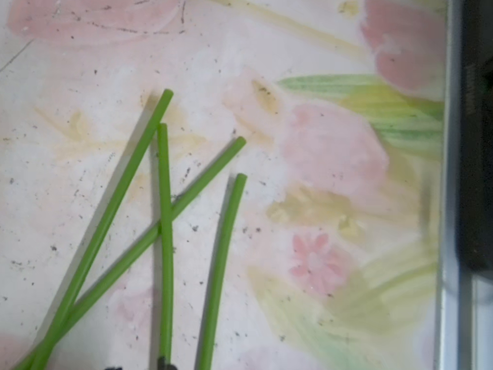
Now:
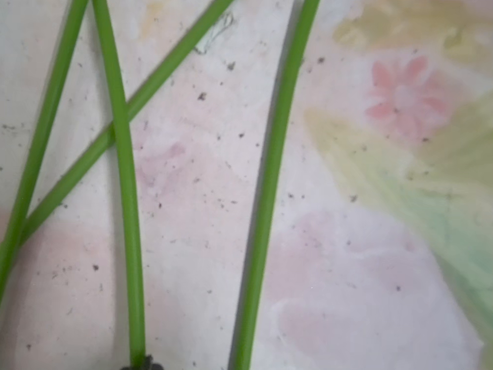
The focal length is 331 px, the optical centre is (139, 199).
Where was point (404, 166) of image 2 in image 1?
[316, 314]
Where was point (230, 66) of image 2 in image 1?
[194, 228]
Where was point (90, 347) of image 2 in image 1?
out of view
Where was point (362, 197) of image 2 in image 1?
[288, 337]
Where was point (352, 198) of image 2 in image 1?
[281, 338]
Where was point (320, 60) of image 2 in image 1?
[257, 230]
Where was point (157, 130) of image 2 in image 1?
[138, 274]
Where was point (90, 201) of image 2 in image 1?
[80, 332]
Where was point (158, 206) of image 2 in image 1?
[135, 338]
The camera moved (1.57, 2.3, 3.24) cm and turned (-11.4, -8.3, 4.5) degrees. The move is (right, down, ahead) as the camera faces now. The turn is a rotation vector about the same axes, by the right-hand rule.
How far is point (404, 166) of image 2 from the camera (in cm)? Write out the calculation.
In image 1: (316, 314)
Lens distortion: small, but non-square pixels can throw off triangulation
Estimated depth: about 11.2 cm
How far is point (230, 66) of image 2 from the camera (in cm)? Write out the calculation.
In image 1: (194, 228)
Lens distortion: small, but non-square pixels can throw off triangulation
Estimated depth: about 11.5 cm
